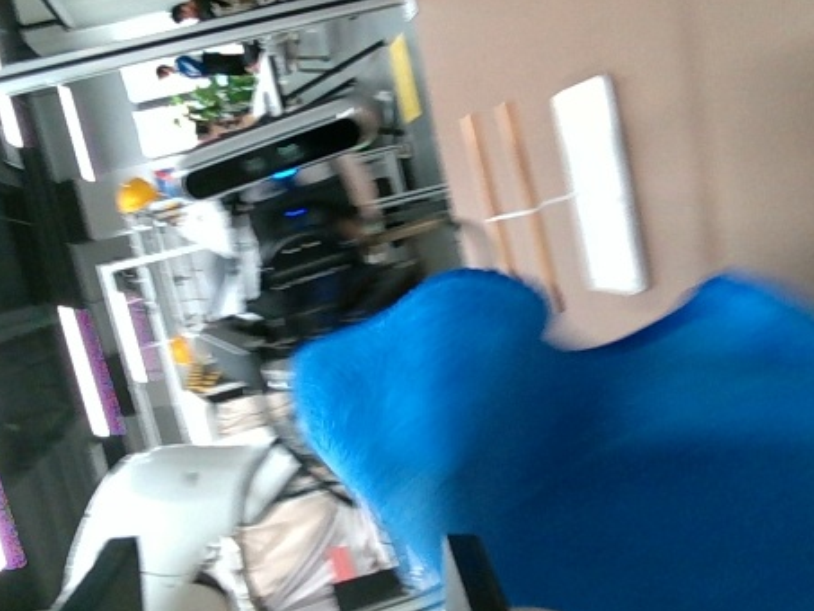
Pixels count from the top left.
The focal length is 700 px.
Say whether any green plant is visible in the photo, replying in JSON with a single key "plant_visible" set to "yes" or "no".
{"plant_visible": "yes"}
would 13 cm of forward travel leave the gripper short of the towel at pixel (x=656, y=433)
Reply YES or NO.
NO
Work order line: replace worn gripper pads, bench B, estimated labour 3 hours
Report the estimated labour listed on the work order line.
3 hours
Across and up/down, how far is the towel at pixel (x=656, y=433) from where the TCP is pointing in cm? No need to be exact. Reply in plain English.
12 cm right and 1 cm up, roughly.
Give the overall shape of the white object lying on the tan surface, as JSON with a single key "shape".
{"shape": "rectangular"}
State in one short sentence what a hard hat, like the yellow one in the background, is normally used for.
It protects the wearer's head from falling objects and knocks.
